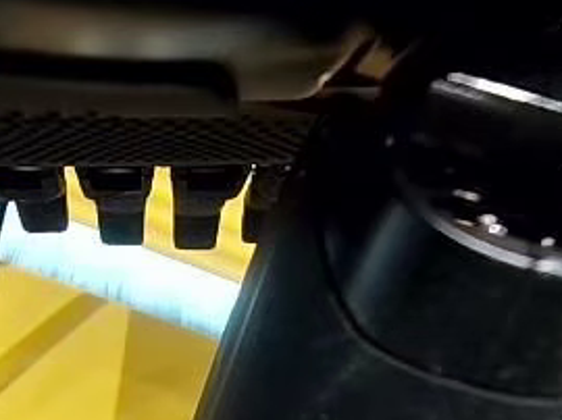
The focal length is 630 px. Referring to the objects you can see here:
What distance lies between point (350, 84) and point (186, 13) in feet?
0.06

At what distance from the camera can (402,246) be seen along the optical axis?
0.179 ft

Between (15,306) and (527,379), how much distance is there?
2.490 feet

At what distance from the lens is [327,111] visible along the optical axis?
6.6cm

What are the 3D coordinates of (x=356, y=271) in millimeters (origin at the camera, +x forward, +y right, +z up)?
(57, 6, -6)

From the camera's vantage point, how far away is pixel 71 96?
58mm

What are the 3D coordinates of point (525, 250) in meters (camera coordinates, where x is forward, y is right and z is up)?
(0.054, 0.019, -0.004)

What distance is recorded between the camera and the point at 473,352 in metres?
0.06

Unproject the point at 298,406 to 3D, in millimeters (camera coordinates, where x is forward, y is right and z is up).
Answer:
(60, 2, -19)

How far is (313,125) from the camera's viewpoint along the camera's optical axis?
0.07m

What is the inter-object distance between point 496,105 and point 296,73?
17mm

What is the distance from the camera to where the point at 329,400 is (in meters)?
0.06

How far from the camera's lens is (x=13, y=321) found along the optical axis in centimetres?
70.2

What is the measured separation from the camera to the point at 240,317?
0.225 feet

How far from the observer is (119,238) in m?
0.18
